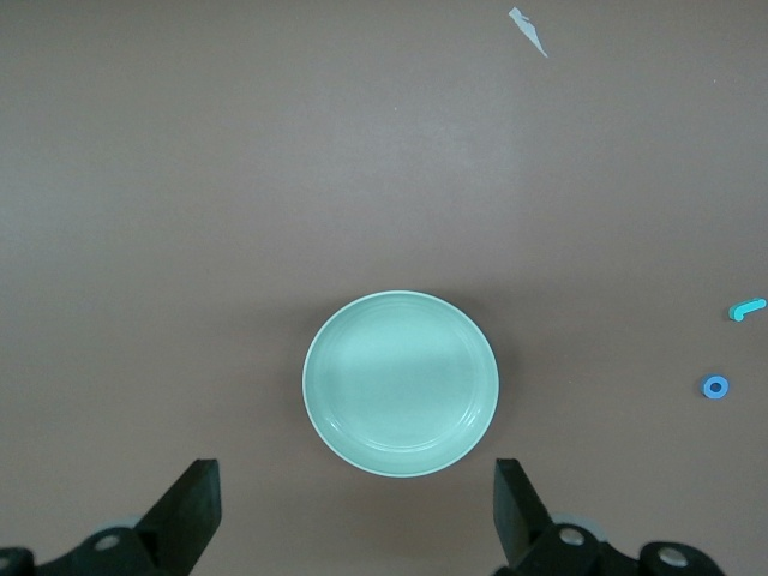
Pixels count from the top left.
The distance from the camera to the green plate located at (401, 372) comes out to 0.49 m.
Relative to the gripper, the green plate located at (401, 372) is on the right.
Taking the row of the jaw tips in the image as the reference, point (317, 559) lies below it.
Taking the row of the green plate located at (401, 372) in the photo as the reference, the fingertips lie below it.
